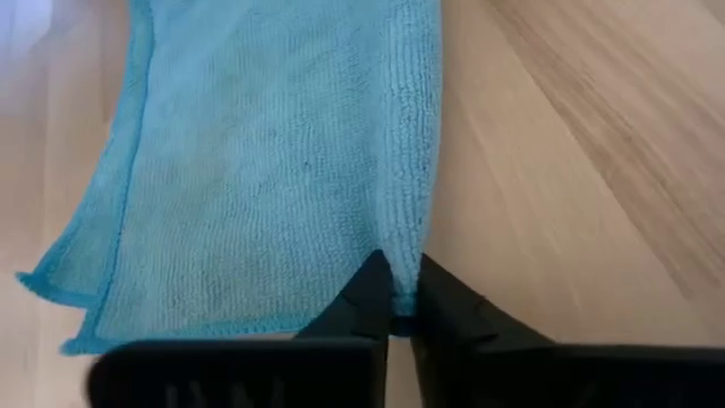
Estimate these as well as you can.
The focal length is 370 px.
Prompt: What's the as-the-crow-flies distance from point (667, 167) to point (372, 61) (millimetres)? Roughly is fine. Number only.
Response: 97

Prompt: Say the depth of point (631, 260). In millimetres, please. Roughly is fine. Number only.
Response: 93

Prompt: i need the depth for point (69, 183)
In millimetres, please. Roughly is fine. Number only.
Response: 195

